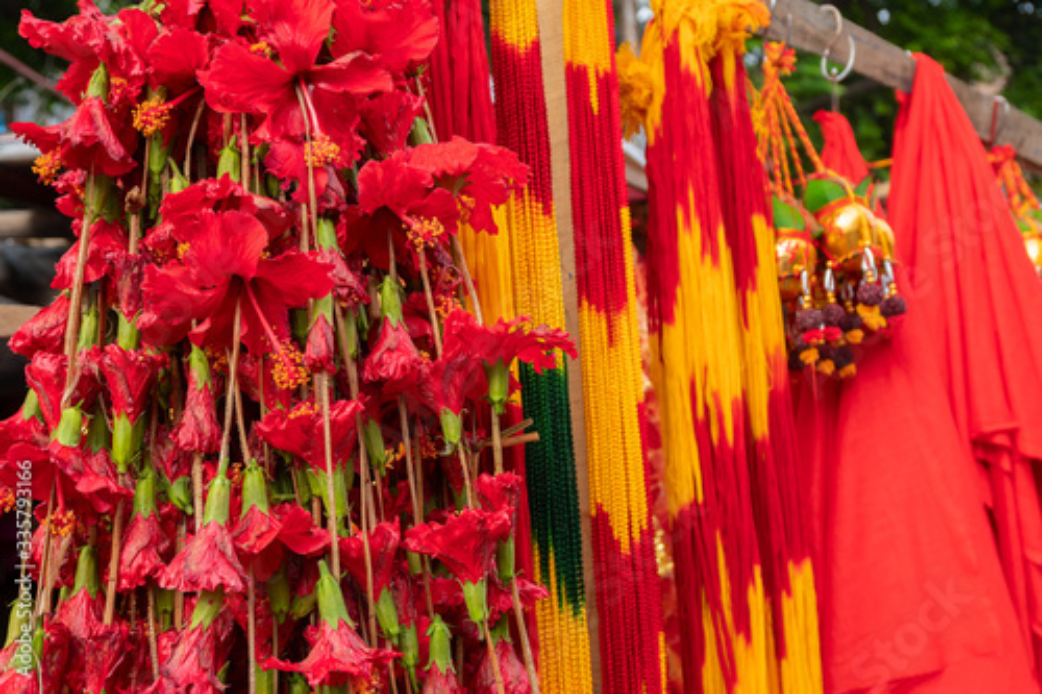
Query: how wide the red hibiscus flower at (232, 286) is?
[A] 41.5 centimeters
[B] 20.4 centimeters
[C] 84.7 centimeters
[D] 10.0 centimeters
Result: D
